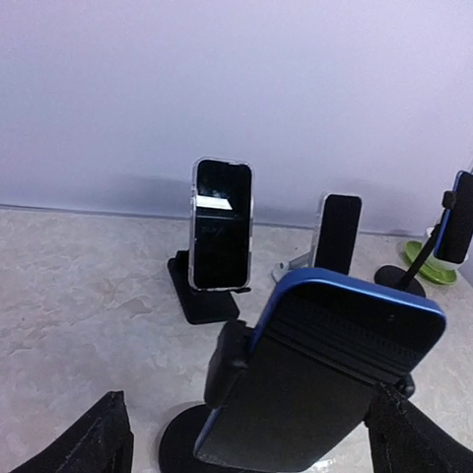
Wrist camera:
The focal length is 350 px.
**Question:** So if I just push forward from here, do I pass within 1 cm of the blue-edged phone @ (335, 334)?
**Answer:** nope

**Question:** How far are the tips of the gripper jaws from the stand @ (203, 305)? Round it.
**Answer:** approximately 34 cm

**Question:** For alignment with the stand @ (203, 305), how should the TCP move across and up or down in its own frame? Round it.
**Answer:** left by 5 cm; down by 18 cm

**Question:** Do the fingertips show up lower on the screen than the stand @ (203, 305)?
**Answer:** yep

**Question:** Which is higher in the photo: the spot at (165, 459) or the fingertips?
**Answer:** the fingertips

